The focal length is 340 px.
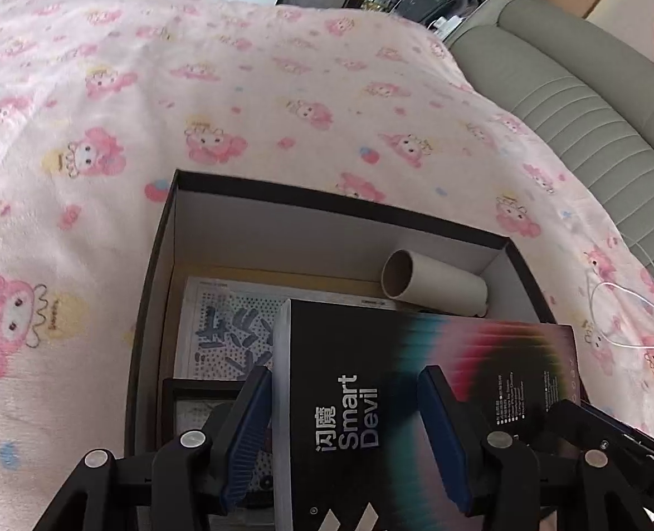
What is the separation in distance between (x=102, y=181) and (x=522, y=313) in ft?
1.37

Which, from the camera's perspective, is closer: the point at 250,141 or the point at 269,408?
the point at 269,408

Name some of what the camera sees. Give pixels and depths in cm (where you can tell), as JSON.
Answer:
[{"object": "padded grey headboard", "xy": [623, 147]}, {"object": "open black storage box", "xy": [333, 197], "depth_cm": 24.0}, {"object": "cardboard tube", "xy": [434, 280], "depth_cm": 27.7}]

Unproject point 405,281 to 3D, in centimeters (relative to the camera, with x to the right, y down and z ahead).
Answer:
(6.6, 1.4, 28.4)

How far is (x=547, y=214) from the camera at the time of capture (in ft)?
1.60

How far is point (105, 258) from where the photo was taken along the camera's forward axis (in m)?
0.24

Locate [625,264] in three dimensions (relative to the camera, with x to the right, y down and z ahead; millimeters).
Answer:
(525, -12, 434)

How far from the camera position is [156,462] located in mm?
63

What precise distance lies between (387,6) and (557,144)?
1.46 metres

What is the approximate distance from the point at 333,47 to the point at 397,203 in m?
0.60

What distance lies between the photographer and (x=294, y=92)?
0.54 meters

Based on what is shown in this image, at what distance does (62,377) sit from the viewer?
0.17 meters

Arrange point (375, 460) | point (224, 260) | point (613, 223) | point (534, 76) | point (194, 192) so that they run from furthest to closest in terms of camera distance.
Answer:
1. point (534, 76)
2. point (613, 223)
3. point (224, 260)
4. point (194, 192)
5. point (375, 460)

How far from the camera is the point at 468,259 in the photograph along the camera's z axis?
306 millimetres

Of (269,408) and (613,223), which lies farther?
(613,223)

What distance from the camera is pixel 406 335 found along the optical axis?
4.90 inches

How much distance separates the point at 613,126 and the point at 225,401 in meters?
0.89

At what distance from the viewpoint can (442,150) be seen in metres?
0.51
